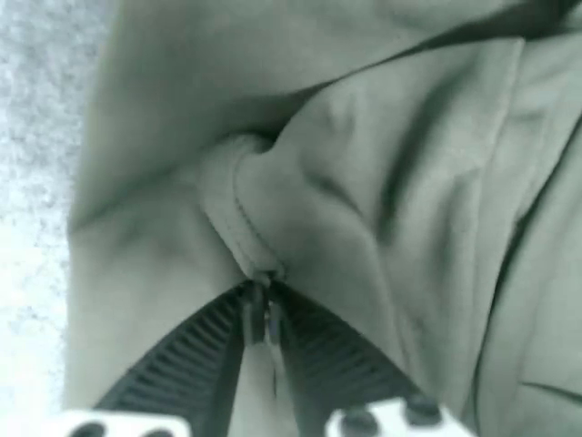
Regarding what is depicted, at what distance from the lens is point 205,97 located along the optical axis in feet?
0.34

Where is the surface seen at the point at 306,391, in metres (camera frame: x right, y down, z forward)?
(0.003, 0.036, 0.086)

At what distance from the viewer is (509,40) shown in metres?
0.10

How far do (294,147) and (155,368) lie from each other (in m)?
0.06

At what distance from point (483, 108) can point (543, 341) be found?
75mm

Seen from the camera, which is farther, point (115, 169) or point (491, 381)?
point (491, 381)

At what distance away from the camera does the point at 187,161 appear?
0.381 feet

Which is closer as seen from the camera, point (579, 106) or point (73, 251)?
point (579, 106)

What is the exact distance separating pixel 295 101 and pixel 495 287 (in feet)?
0.26

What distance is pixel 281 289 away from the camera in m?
0.12

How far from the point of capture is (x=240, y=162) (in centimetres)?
11.5

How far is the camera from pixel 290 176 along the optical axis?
11.4cm

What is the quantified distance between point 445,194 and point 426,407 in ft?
0.19

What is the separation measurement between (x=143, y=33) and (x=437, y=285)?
100 millimetres

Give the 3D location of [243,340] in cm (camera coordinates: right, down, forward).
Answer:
(-1.3, 3.3, 11.3)

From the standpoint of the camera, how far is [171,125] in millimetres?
106

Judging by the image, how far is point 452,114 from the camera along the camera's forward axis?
4.08 inches

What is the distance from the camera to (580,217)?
0.11 meters

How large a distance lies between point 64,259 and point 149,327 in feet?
0.12

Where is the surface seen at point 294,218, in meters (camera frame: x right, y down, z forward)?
(0.001, 0.000, 0.117)
